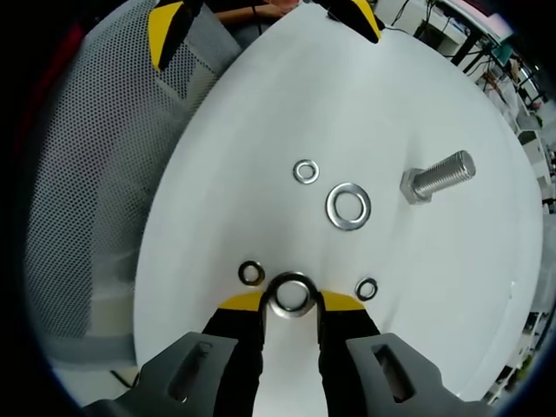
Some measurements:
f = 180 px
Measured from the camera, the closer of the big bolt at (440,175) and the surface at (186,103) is the big bolt at (440,175).
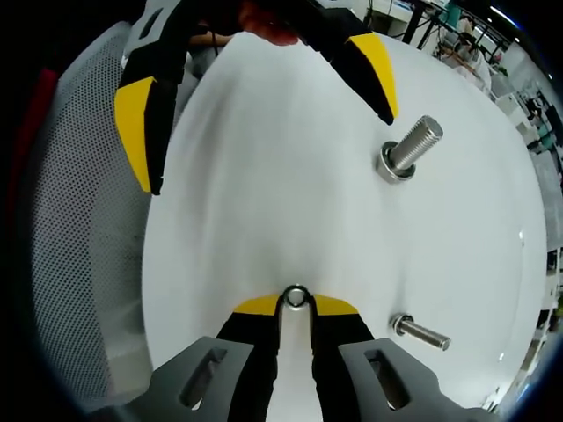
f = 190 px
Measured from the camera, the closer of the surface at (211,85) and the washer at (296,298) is the washer at (296,298).
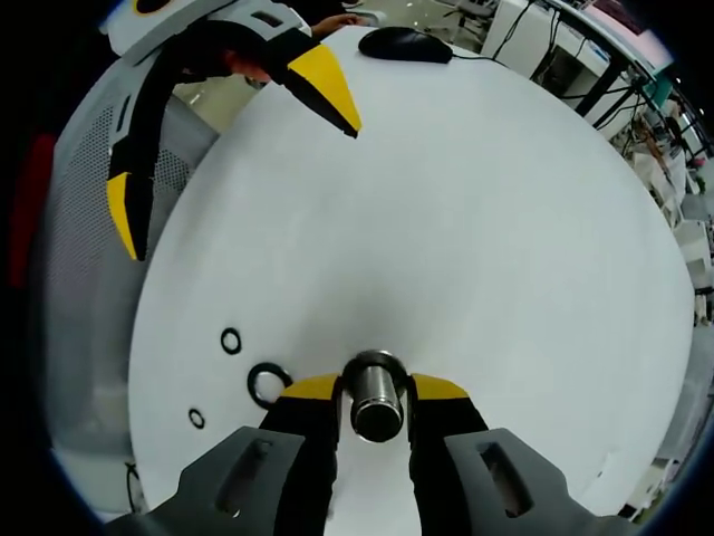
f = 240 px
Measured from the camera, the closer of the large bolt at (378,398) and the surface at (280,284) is the large bolt at (378,398).
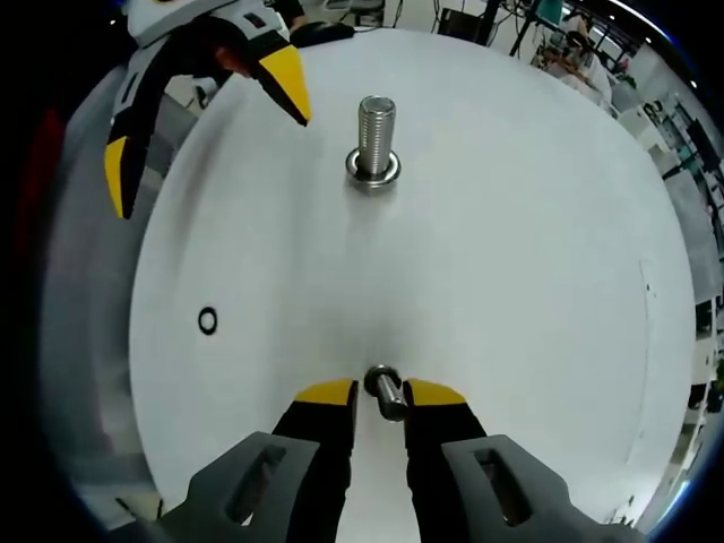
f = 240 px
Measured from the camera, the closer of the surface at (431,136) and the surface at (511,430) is the surface at (511,430).
